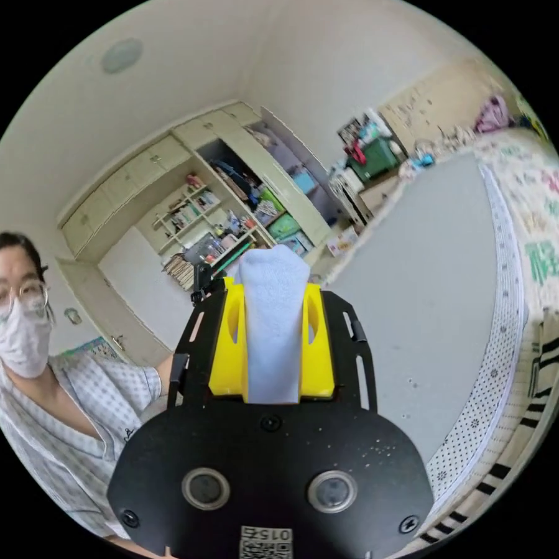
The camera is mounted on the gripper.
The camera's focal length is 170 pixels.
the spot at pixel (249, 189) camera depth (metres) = 3.2
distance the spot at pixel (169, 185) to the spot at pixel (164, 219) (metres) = 0.8
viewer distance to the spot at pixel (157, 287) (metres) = 3.3
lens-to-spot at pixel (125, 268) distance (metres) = 3.0
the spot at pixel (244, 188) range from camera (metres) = 3.1
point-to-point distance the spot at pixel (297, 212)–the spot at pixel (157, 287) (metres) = 3.5
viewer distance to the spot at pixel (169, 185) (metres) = 3.1
